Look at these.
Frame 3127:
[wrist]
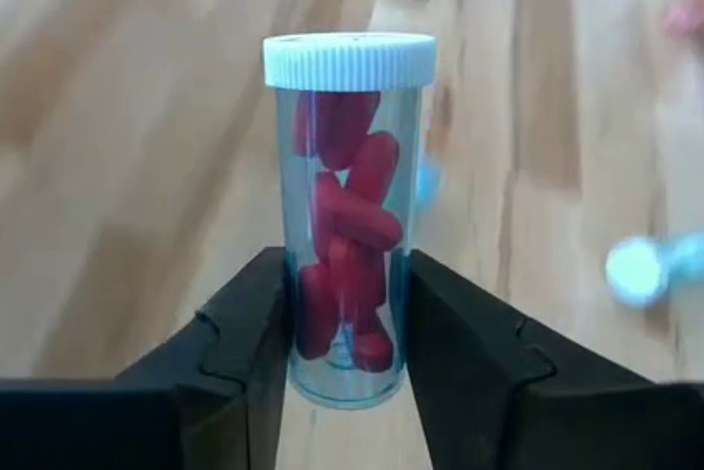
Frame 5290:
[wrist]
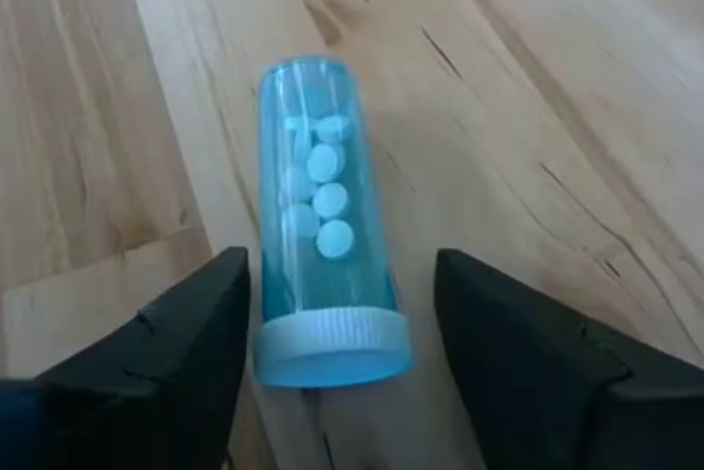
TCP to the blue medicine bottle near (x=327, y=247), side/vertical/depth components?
Left: 0.2 in; up: 0.5 in; back: 0.5 in.
